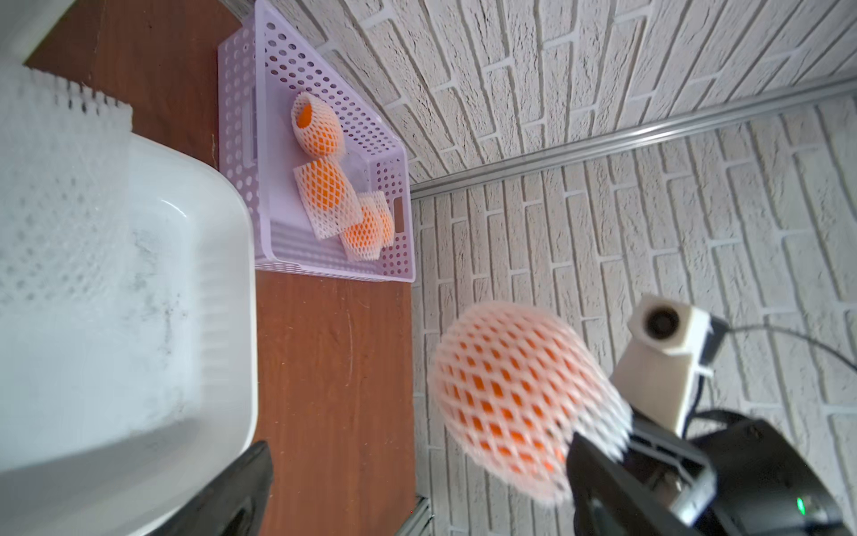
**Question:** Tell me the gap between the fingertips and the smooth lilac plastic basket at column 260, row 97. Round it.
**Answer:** 0.33 m.

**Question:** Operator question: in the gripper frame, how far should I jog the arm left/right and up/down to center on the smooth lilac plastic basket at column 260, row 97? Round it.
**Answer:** Left 0.16 m, up 0.10 m.

